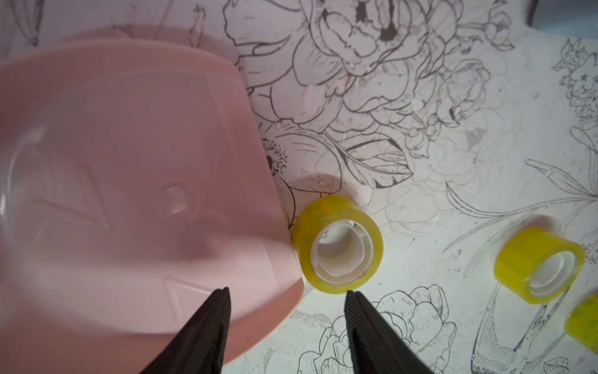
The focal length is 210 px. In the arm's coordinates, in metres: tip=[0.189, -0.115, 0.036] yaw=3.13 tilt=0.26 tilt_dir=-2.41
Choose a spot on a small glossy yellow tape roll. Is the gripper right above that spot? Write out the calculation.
Small glossy yellow tape roll: at (534, 279)
Spot straight below the gripper: (280, 261)
Offset right in the picture: about 0.165 m
Offset up in the picture: about -0.021 m
Picture right, in the arm's axes = (cos(yaw), sin(yaw)) = (cos(3.13), sin(3.13)) = (-1.000, 0.012)
Picture up, in the arm's axes = (-sin(yaw), cos(yaw)) = (-0.012, -1.000)
Move = offset right * picture right + offset up * picture up = 0.165 * (-1.000, 0.012) + (-0.021) * (-0.012, -1.000) = (-0.165, 0.023) m
Target = tip + move = (0.189, -0.115) + (-0.165, 0.023) = (0.024, -0.092) m
Length of the move = sqrt((-0.165)^2 + 0.023^2) = 0.167 m
Lined up (within 0.02 m)? 0.167 >= 0.02, so no
